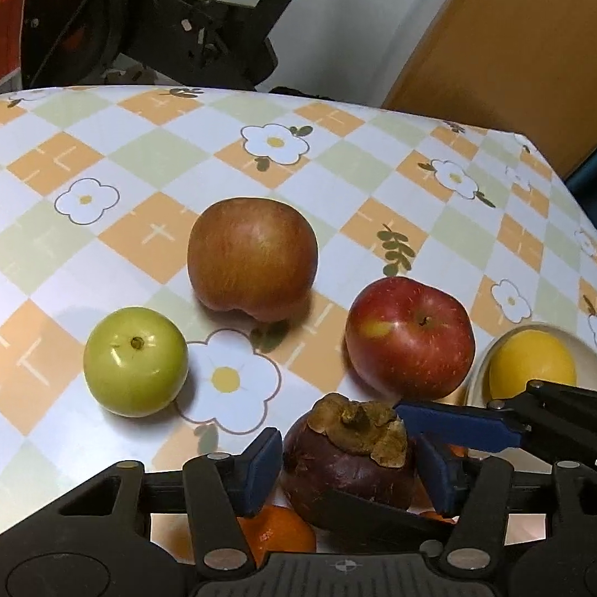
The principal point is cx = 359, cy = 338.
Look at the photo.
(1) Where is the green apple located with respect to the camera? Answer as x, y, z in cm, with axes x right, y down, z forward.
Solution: (-8.1, 0.8, 14.3)
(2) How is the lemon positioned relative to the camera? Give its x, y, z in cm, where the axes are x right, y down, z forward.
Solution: (10.3, 0.8, 21.5)
